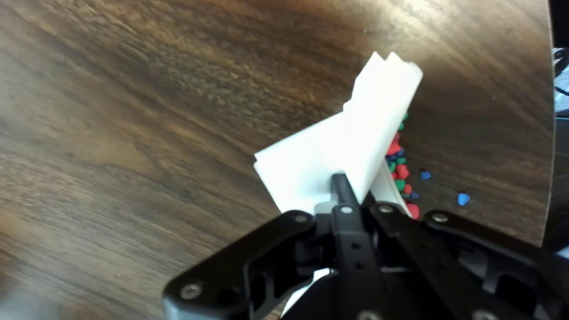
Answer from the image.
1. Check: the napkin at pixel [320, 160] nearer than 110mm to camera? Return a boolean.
false
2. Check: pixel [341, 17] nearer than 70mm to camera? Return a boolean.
false
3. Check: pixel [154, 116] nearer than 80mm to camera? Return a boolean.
false
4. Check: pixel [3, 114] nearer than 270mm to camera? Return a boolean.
true
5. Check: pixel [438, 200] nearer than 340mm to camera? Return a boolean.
true
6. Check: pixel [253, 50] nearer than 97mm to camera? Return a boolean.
false
